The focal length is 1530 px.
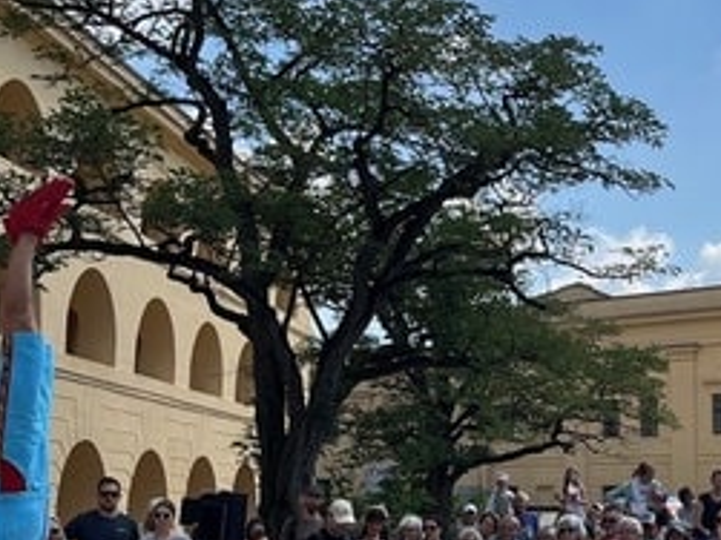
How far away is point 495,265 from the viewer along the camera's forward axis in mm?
20438

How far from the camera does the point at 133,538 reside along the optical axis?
44.8ft

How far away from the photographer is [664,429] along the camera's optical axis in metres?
53.9

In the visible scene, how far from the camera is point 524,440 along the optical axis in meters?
36.5

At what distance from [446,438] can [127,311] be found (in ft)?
23.8

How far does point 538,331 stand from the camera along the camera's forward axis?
2357cm

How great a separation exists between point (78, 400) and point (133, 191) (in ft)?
33.8

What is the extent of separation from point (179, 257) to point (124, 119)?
1.84m

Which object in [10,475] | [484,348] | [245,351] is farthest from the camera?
[245,351]

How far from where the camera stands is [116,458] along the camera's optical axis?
3192 cm

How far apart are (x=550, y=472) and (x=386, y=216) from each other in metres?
38.1

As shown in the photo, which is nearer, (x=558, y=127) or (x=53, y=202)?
(x=53, y=202)

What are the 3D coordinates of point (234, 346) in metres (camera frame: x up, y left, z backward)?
(-1.98, 3.22, -40.22)

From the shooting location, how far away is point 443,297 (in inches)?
864

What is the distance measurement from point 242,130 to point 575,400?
39.5 feet

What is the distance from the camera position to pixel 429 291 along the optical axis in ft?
72.3

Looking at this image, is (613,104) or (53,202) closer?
(53,202)

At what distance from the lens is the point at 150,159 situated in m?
19.4

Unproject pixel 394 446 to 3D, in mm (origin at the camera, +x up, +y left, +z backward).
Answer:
(-3698, -740, -32033)

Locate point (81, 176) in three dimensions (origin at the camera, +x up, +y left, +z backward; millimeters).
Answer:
(1130, 3360, -19247)

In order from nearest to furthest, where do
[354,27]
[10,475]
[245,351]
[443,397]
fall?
[10,475], [354,27], [443,397], [245,351]

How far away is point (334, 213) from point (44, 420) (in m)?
13.4

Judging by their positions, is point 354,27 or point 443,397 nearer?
point 354,27
